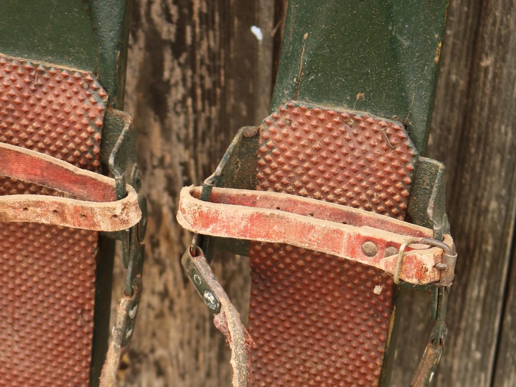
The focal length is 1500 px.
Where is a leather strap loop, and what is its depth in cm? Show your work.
Position in the image: (320, 231)
Edges: (180, 199), (454, 260)
Size in pixels = sqrt((454 - 180)**2 + (260 - 199)**2) = 281 px
True size ~ 13.1 cm
Depth = focal length * true size / size in pixels = 1500 * 13.1 / 281 = 69.9 cm
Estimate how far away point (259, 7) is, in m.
0.817
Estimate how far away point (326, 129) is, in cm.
71.9
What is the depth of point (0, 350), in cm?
78.5
